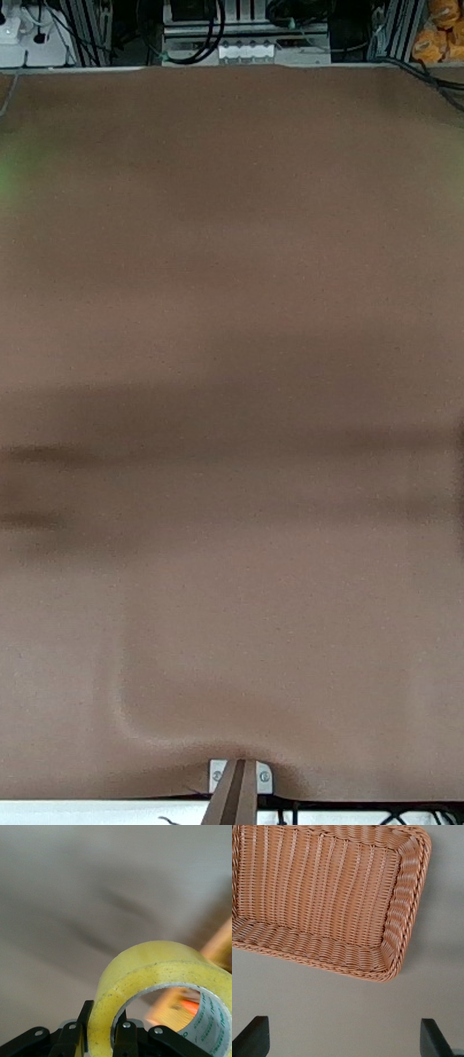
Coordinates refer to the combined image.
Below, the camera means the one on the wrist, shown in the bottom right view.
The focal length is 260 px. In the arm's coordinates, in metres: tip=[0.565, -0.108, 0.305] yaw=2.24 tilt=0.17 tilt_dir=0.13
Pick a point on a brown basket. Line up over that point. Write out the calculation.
Brown basket: pixel (409, 899)
Spot straight below the gripper: (370, 931)
Error right in the image ≈ 0.062 m
Error up in the image ≈ 0.061 m
Image right, in the arm's axes = (cos(yaw), sin(yaw)) = (cos(2.24), sin(2.24)) = (-0.620, 0.784)
Image up, in the arm's axes = (-sin(yaw), cos(yaw)) = (-0.784, -0.620)
Move = error right × image right + error up × image up = 0.062 × (-0.620, 0.784) + 0.061 × (-0.784, -0.620) = (-0.086, 0.011) m
Target = tip + move = (0.565, -0.108) + (-0.086, 0.011) = (0.479, -0.097) m
Length of the move = √((-0.086)² + 0.011²) = 0.087 m
Lined up before the move (within 0.02 m)? 0.087 ≥ 0.02, so no
